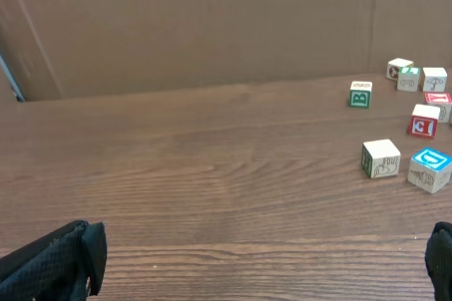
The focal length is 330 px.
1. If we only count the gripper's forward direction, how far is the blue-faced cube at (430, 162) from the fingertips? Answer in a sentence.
The approach-axis offset between the TCP and the blue-faced cube at (430, 162) is 20.3 cm.
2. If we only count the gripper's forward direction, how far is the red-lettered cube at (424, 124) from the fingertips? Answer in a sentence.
The approach-axis offset between the TCP and the red-lettered cube at (424, 124) is 29.3 cm.
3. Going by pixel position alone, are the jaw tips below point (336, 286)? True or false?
False.
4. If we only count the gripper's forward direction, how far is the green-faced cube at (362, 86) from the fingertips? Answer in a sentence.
The approach-axis offset between the TCP and the green-faced cube at (362, 86) is 39.5 cm.
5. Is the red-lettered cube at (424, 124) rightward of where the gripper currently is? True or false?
True
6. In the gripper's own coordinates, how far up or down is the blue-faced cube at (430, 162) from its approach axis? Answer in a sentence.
For the arm to point straight at the blue-faced cube at (430, 162), its up/down shift in gripper coordinates is 10.3 cm down.
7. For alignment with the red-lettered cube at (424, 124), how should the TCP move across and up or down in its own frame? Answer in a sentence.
To center the red-lettered cube at (424, 124) on the tool axis, the gripper moves 21.4 cm right and 10.4 cm down.
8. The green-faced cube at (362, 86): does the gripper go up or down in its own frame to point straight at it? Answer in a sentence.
For pointing at the green-faced cube at (362, 86), the required vertical shift in the gripper frame is down.
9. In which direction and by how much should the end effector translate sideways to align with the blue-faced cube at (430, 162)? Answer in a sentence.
In the left-right direction, the blue-faced cube at (430, 162) is displaced from the claw by 17.7 cm right.
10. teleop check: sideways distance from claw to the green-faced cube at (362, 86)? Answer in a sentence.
Taken left-right from the claw, the green-faced cube at (362, 86) is located 16.4 cm right.
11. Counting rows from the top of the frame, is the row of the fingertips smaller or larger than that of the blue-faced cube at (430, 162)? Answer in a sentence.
The row number is larger for the fingertips.
